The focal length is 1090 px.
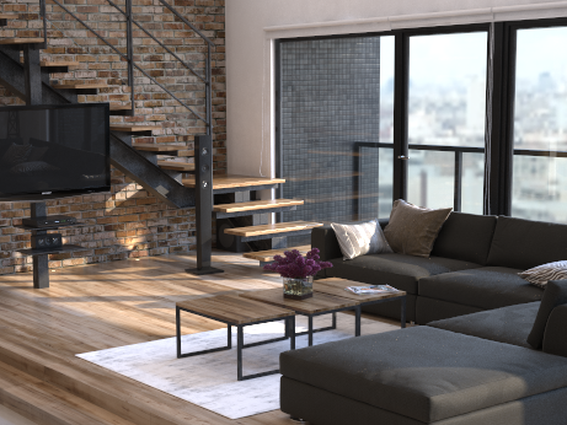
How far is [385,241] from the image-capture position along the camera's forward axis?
8.24 meters

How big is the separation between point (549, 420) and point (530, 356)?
1.00 ft

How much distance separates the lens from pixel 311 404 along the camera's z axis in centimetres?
525

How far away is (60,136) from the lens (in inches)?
342

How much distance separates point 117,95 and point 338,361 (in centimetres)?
555

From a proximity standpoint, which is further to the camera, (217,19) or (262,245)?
(217,19)

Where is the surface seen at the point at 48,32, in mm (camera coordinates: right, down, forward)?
(-2080, -1602, 9585)

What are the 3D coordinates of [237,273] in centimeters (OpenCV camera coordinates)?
(-40, 53, 954)

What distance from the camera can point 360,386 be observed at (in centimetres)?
497

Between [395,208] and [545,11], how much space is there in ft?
5.73

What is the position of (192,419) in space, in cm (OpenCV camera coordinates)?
(-45, 104, 542)

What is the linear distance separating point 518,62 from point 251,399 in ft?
12.4

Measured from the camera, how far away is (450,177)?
8.86m

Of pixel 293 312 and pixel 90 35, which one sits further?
pixel 90 35

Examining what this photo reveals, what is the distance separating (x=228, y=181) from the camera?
10.2 meters

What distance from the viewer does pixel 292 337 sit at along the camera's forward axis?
6311 mm

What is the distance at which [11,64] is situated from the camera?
8882mm

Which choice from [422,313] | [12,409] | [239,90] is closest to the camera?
[12,409]

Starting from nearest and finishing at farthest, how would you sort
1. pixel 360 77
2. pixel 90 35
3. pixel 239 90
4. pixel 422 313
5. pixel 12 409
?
pixel 12 409 < pixel 422 313 < pixel 90 35 < pixel 360 77 < pixel 239 90

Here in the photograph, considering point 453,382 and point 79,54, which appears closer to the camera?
point 453,382

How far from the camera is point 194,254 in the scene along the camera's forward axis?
10.6 metres

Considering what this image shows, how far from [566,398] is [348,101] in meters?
4.84

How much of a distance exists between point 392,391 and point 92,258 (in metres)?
5.72
